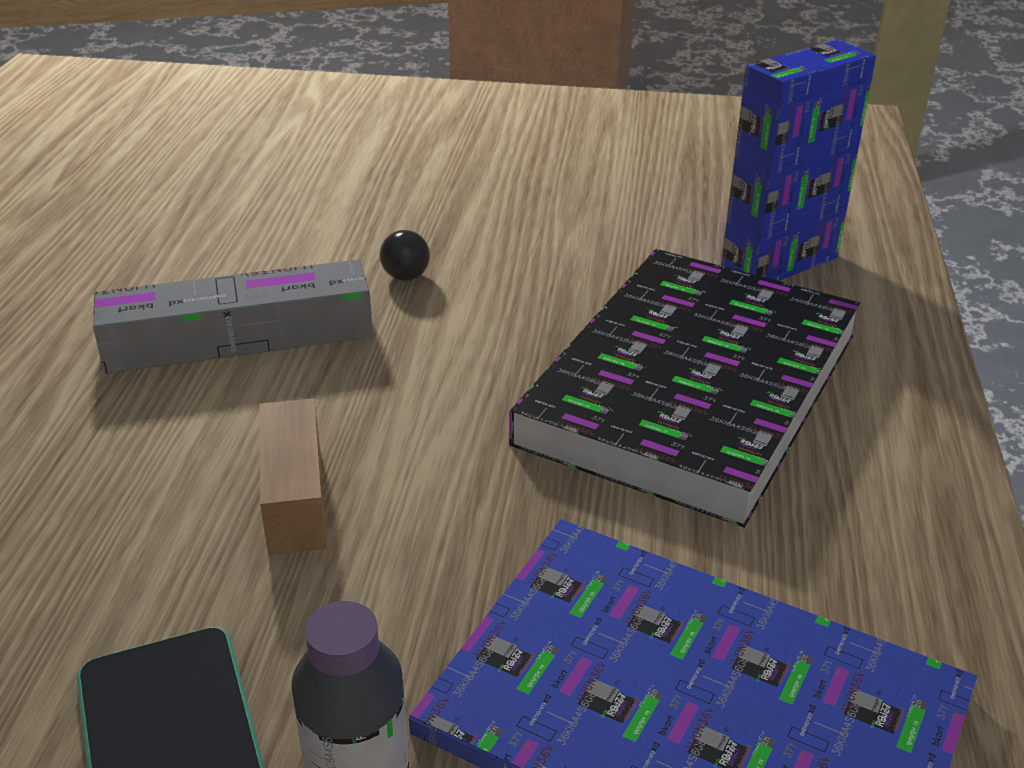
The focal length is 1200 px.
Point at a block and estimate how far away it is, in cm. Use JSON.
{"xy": [291, 477], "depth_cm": 67.9}
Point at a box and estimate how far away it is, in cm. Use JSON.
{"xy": [231, 315], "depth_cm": 82.3}
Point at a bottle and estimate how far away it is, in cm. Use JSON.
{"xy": [349, 693], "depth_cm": 50.0}
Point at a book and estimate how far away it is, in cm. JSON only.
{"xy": [679, 675], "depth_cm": 59.9}
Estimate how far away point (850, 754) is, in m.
0.561
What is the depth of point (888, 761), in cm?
55.8
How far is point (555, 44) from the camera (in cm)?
232.6
